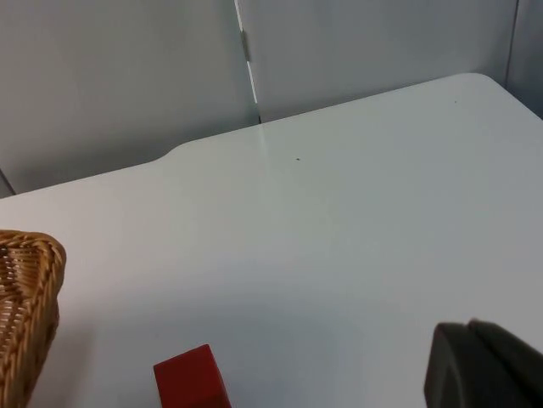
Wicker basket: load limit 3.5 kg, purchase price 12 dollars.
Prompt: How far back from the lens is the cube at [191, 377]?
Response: It's 41.0 cm away.

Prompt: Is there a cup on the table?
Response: No, no cup is visible.

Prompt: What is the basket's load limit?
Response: 3.5 kg

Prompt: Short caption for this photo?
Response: Red block and wicker basket on a white table

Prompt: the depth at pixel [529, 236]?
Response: About 54.0 cm.

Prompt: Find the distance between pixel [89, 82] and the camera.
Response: Somewhere near 76.4 cm.

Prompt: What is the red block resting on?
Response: The red block is on the white table.

